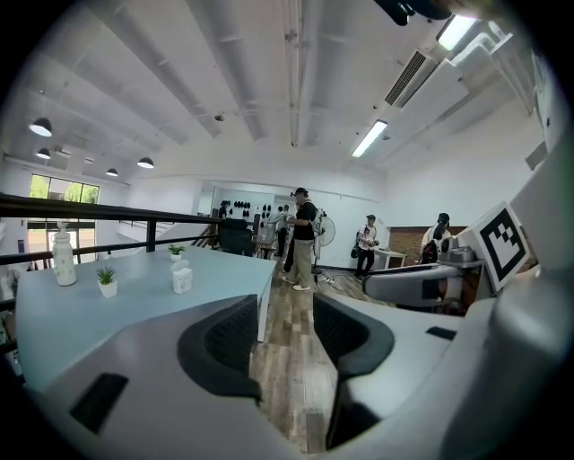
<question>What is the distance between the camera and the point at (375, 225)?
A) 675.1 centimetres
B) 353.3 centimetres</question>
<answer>B</answer>
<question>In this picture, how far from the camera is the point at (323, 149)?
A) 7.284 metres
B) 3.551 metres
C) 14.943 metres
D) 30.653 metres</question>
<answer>B</answer>
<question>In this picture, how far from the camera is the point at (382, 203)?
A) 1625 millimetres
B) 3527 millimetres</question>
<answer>B</answer>
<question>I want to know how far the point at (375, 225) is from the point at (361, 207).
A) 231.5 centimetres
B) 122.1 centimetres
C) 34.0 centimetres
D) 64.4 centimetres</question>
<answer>D</answer>
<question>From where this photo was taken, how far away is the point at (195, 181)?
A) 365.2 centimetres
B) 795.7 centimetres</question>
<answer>A</answer>
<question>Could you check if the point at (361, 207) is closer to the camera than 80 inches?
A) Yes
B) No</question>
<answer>B</answer>
